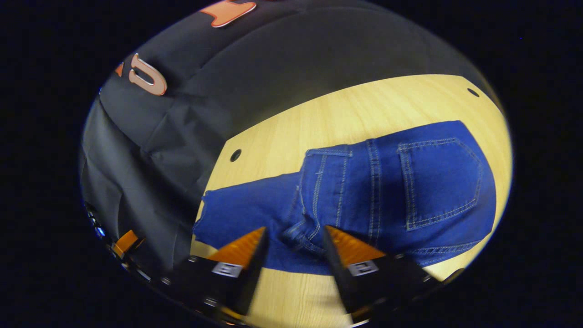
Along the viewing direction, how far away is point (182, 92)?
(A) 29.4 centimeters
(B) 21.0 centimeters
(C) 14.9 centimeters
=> (A)
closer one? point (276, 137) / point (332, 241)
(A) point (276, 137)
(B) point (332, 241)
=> (B)
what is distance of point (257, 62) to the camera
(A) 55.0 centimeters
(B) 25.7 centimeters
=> (B)
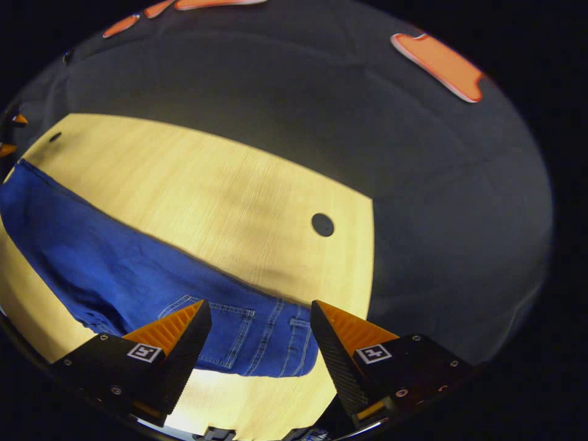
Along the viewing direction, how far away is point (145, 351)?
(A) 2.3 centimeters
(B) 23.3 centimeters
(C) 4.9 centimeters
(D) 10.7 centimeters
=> (C)
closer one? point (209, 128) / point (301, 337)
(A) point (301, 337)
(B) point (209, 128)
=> (A)
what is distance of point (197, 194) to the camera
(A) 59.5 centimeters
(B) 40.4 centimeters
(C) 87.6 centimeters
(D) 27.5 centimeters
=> (D)
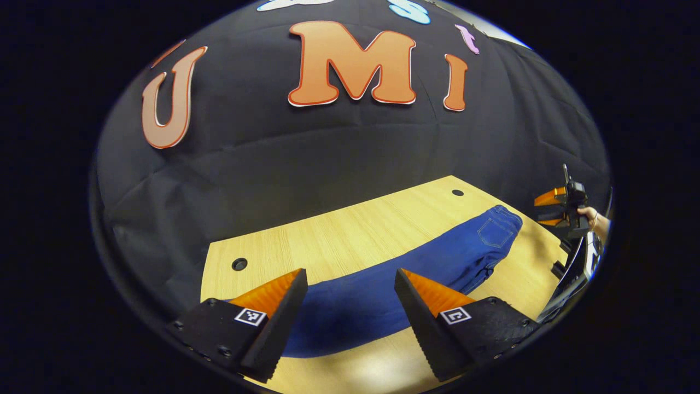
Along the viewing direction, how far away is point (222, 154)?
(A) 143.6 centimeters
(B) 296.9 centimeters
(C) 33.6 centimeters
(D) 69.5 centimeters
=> (C)
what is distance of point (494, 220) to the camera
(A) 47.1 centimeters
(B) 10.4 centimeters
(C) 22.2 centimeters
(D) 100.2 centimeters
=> (A)
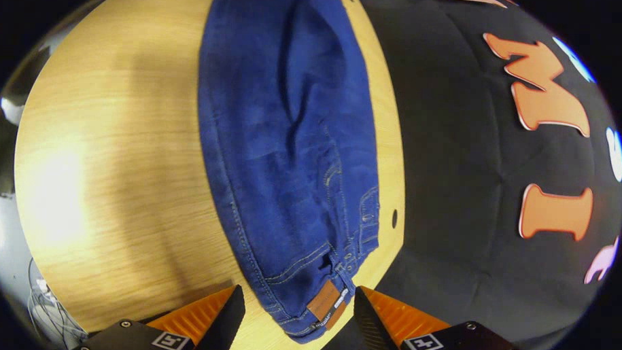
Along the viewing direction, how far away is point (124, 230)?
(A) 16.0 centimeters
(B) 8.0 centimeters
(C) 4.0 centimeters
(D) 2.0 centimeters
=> (B)
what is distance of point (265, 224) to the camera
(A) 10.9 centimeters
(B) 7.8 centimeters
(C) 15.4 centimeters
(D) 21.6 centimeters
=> (C)
